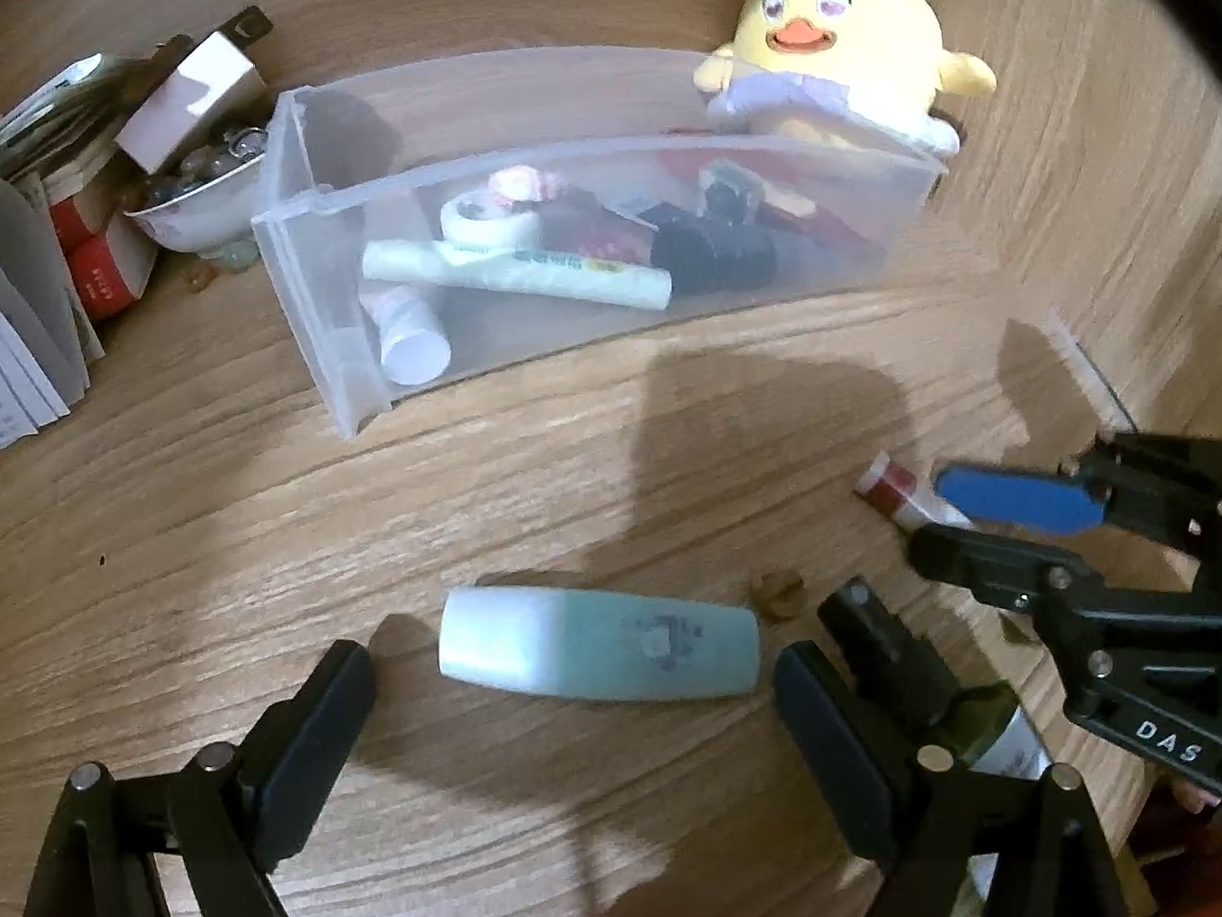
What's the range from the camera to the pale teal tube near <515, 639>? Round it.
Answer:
11 cm.
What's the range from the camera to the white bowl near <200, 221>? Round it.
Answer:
17 cm.
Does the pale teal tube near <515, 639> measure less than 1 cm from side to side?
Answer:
No.
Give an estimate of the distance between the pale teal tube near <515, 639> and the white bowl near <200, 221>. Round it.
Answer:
24 cm.
